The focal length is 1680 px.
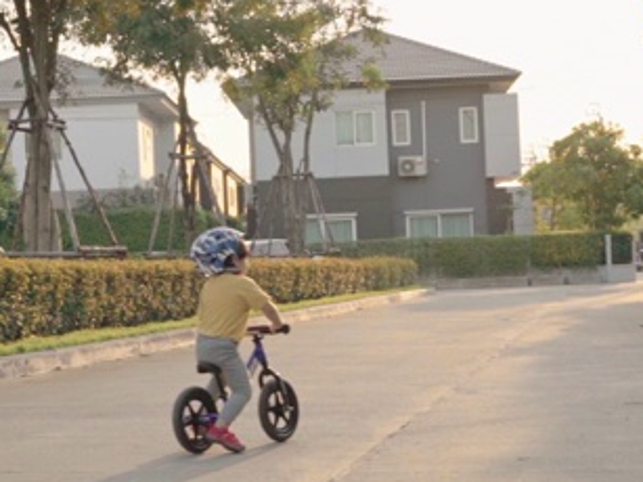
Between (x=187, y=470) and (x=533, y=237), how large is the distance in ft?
180

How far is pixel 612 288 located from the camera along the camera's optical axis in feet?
162

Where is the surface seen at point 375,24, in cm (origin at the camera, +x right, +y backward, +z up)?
(164, -5077, 653)

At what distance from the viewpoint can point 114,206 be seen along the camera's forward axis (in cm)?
5916

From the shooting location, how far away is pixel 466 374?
49.2 feet

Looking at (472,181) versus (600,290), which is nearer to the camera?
(600,290)

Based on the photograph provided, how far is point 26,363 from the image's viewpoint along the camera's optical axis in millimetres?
15719

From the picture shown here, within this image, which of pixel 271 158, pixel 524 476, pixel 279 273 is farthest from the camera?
pixel 271 158

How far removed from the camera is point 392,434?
1011cm

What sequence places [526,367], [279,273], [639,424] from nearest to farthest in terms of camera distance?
[639,424] → [526,367] → [279,273]

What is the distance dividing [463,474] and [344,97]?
59.7 metres

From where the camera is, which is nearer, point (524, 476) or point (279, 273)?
point (524, 476)

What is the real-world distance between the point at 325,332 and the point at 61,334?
228 inches

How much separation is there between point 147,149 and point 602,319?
44.0m

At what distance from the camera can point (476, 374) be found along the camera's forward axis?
14947 mm

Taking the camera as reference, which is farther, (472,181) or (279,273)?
(472,181)

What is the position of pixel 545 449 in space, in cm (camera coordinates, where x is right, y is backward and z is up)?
(122, -916, -114)

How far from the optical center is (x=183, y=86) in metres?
37.5

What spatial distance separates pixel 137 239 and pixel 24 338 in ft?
124

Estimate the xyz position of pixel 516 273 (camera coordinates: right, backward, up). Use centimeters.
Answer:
(725, -6264, -121)

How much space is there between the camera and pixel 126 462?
899 centimetres

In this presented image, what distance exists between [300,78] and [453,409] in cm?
3159

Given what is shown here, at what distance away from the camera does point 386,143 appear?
67603mm
